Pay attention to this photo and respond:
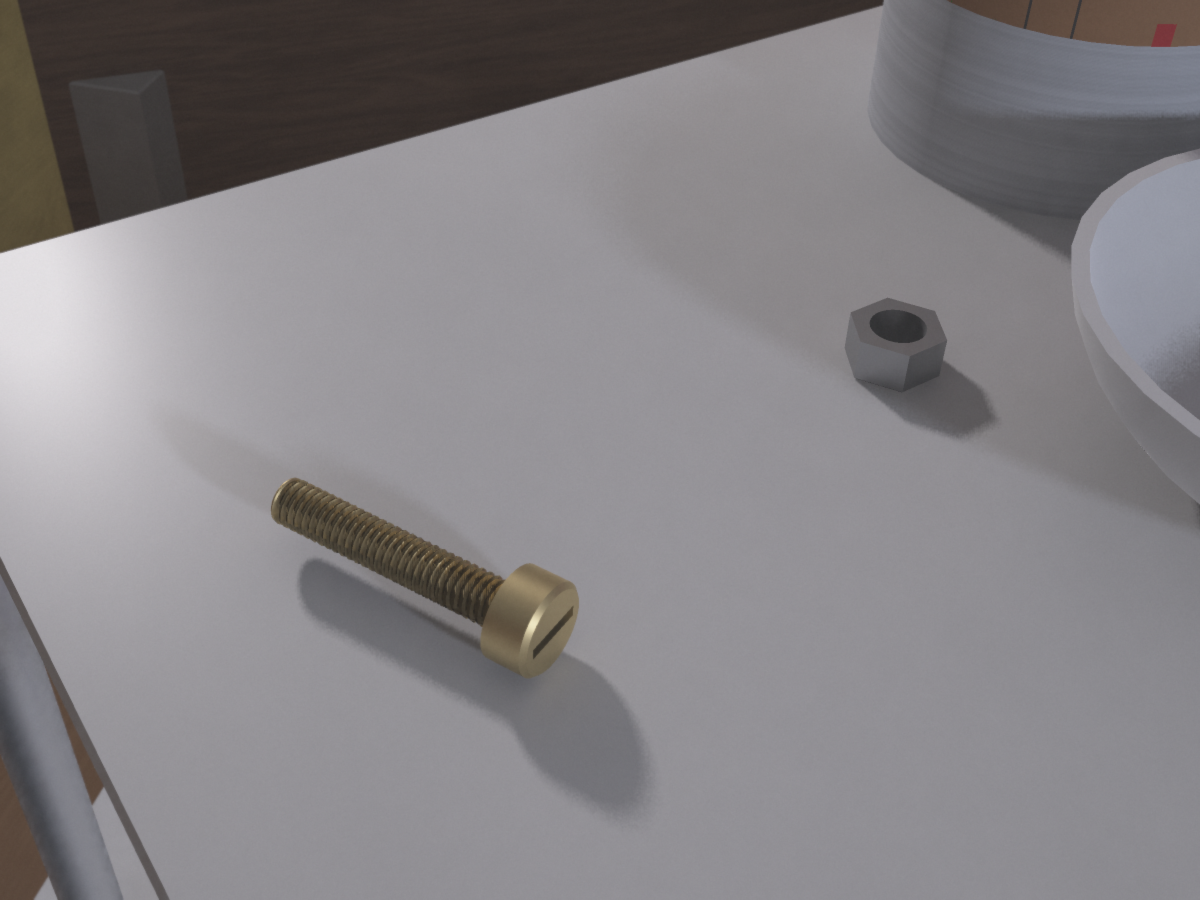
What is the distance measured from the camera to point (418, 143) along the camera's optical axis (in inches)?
12.98

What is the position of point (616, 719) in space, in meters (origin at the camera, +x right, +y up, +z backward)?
(0.002, -0.038, -0.204)

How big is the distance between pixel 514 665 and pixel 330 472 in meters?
0.059

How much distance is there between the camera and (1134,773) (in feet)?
0.654

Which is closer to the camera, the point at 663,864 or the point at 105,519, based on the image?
the point at 663,864

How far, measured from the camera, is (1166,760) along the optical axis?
20.1 cm

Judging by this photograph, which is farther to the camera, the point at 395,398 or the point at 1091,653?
the point at 395,398

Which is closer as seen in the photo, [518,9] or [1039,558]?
[1039,558]

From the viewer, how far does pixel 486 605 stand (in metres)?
0.207

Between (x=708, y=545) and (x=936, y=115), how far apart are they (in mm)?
133

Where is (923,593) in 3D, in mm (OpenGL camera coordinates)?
(51, -22, -225)

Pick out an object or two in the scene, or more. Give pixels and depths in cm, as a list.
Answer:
- nut [889, 357]: 26.0 cm

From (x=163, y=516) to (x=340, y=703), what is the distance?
0.167 feet

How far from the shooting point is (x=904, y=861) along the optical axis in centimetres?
18.8

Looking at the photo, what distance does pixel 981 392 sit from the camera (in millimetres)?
264

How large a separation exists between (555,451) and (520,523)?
19mm

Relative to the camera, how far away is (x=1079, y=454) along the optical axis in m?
0.251

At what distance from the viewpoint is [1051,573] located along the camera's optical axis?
229 mm
